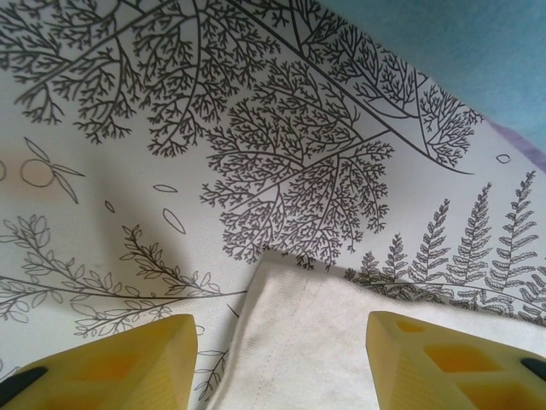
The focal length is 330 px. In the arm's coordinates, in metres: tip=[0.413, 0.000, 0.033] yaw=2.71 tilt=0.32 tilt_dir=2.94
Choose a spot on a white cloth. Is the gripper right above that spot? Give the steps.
White cloth: pixel (299, 356)
Where the gripper would land: (265, 293)
Error right in the picture ≈ 0.011 m
Error up in the picture ≈ -0.032 m
Picture right, in the arm's axes = (cos(yaw), sin(yaw)) = (cos(2.71), sin(2.71)) = (-0.908, 0.418)
Picture up, in the arm's axes = (-sin(yaw), cos(yaw)) = (-0.418, -0.908)
Move = error right × picture right + error up × picture up = 0.011 × (-0.908, 0.418) + (-0.032) × (-0.418, -0.908) = (0.003, 0.034) m
Target = tip + move = (0.413, 0.000) + (0.003, 0.034) = (0.416, 0.034) m
Distance to move = √(0.003² + 0.034²) = 0.034 m
Lined up (within 0.02 m)? 0.034 ≥ 0.02, so no
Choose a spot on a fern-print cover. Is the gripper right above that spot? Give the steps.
Fern-print cover: pixel (220, 136)
Where the gripper would land: (265, 293)
Error right in the picture ≈ -0.011 m
Error up in the picture ≈ 0.052 m
Picture right, in the arm's axes = (cos(yaw), sin(yaw)) = (cos(2.71), sin(2.71)) = (-0.908, 0.418)
Picture up, in the arm's axes = (-sin(yaw), cos(yaw)) = (-0.418, -0.908)
Move = error right × picture right + error up × picture up = -0.011 × (-0.908, 0.418) + 0.052 × (-0.418, -0.908) = (-0.012, -0.052) m
Target = tip + move = (0.413, 0.000) + (-0.012, -0.052) = (0.401, -0.052) m
Distance to move = √((-0.012)² + (-0.052)²) = 0.053 m
Lined up (within 0.02 m)? 0.053 ≥ 0.02, so no
